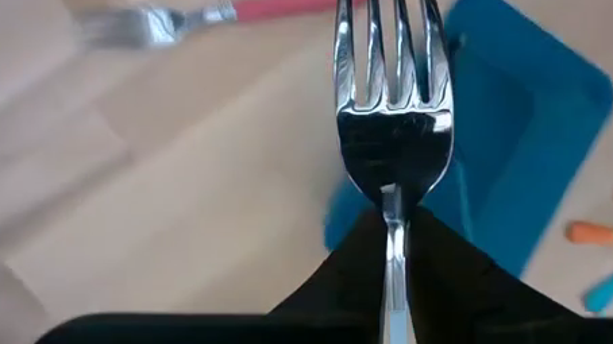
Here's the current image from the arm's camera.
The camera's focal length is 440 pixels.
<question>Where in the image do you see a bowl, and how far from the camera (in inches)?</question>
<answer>I don't see any bowl in this image.</answer>
<question>Where in the image can you see a fork?</question>
<answer>(394, 140)</answer>
